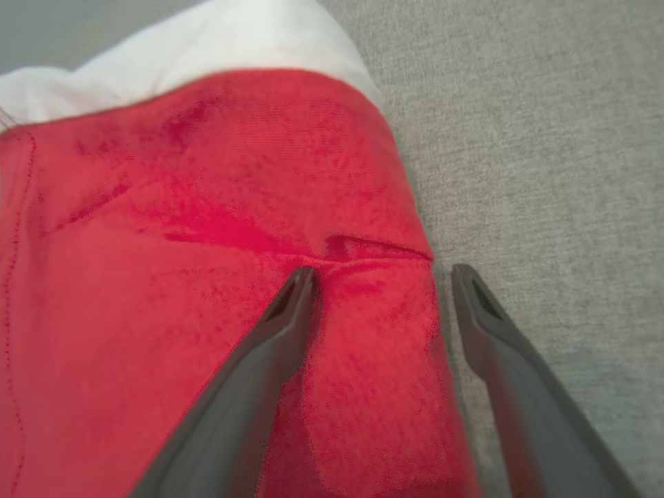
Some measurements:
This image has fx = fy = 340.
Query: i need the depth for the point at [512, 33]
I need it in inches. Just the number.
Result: 4.7
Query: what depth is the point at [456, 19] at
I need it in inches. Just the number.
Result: 5.2
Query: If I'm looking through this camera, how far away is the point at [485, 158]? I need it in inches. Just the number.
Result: 4.3
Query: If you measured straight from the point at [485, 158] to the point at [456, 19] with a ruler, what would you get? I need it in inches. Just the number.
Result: 2.6
